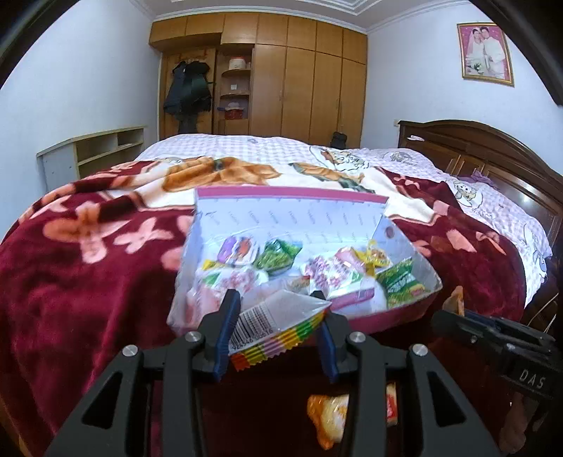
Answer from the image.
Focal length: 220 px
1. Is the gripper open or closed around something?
Closed on a packet
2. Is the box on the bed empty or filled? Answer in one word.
Filled
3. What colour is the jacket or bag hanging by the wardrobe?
Black
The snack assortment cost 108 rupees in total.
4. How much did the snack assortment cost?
108 rupees
5. Work out which of the red floral blanket at 88,281 and the pink box at 373,313 is closer to the camera.
pink box
